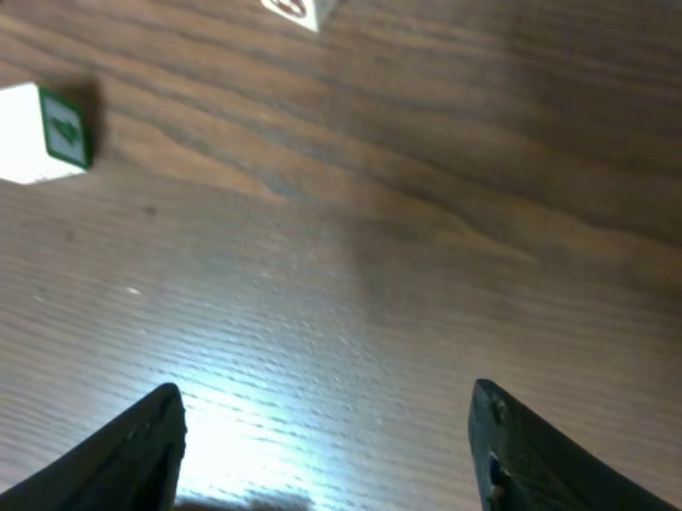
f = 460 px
* **3D dist pixel <471, 47> to pixel <382, 442>:** 167 mm.
* **depth of pixel <219, 226>:** 194 mm.
* **distance camera to pixel <189, 24>:** 198 mm.
* **depth reading for pixel <681, 95>:** 191 mm.
* **camera distance difference pixel <471, 47> vs pixel <85, 449>:** 130 mm.
* **pixel <382, 442> distance from viewpoint:** 189 mm.
* **camera range to pixel <408, 284>:** 191 mm.
* **point-to-point distance pixel <681, 95>–pixel <189, 24>:** 207 mm.
